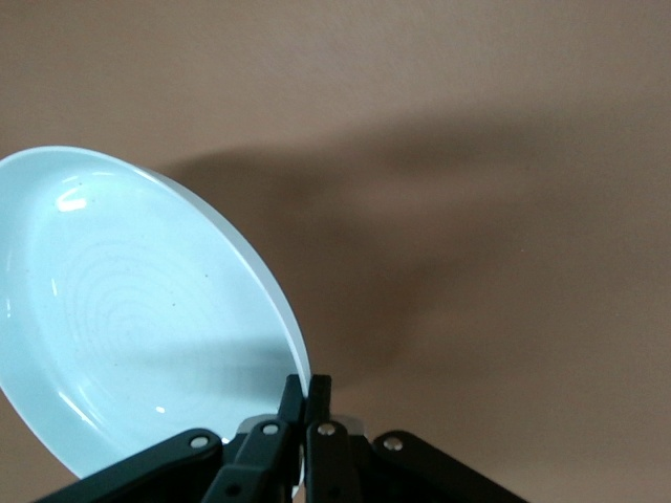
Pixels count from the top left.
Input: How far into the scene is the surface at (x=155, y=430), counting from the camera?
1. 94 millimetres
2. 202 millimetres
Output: 2.
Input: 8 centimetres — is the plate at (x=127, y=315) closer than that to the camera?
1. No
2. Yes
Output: 1.
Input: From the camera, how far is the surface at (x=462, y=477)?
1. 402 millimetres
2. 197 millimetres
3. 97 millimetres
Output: 3.
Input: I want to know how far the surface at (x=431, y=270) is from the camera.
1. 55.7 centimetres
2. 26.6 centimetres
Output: 2.
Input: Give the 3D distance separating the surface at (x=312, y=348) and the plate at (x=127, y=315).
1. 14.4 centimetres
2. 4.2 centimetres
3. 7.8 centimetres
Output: 1.
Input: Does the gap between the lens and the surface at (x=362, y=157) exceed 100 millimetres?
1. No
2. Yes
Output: 2.
